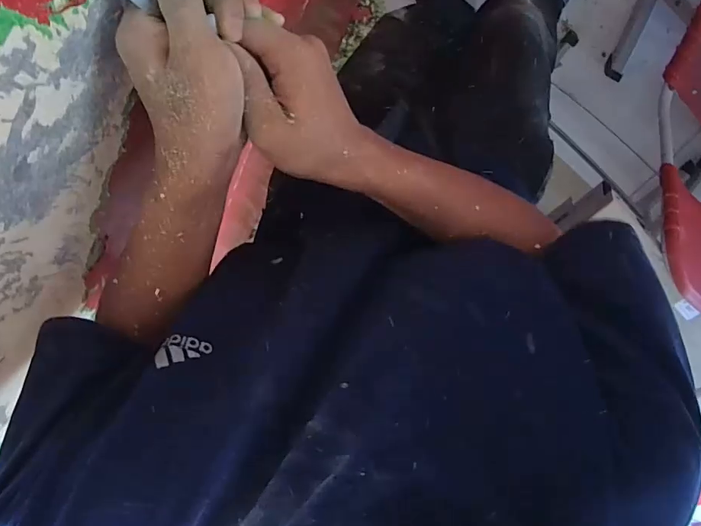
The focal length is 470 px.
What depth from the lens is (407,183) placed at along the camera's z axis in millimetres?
307

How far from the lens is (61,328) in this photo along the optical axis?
30.1cm

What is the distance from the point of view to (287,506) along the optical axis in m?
0.187

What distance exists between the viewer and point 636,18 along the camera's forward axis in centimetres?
99.1

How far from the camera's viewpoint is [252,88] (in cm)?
23.7

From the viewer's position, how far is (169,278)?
1.024ft

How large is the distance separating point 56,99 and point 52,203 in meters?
0.086

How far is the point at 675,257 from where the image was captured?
634 millimetres

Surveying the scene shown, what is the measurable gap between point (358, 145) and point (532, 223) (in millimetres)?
165

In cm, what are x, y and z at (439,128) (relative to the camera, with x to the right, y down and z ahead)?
(10.7, -15.2, 52.5)

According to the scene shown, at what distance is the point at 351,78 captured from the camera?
2.111 ft

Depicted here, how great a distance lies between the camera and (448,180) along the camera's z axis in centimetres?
32.6

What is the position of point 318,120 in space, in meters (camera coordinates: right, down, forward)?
(-0.017, -0.080, 0.258)

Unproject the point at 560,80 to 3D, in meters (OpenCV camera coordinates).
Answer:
(0.626, -0.490, 1.178)

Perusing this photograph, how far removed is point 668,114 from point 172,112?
896 millimetres
